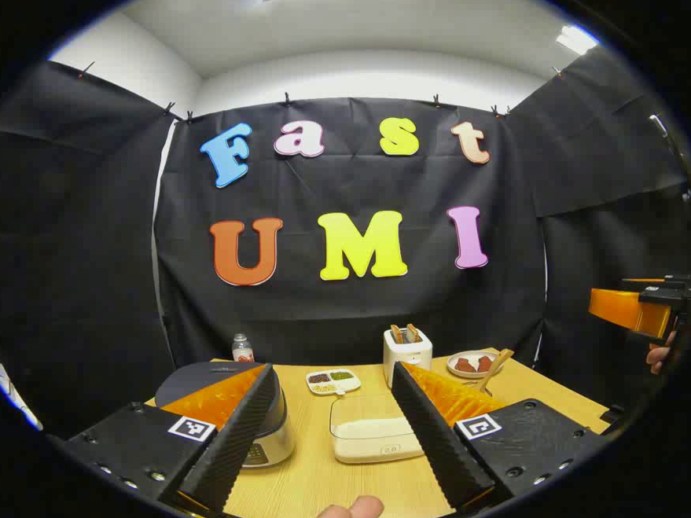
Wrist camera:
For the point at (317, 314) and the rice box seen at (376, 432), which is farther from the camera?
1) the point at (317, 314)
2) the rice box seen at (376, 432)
1)
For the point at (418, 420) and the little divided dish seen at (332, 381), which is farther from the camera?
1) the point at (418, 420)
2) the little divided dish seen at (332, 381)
2)
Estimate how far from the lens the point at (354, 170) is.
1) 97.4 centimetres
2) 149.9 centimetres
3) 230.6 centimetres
1)
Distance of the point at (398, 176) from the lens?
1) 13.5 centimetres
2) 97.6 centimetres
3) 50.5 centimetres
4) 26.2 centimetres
2)
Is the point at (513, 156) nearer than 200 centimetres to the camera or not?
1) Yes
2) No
1)
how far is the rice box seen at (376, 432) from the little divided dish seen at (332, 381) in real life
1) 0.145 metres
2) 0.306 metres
2)
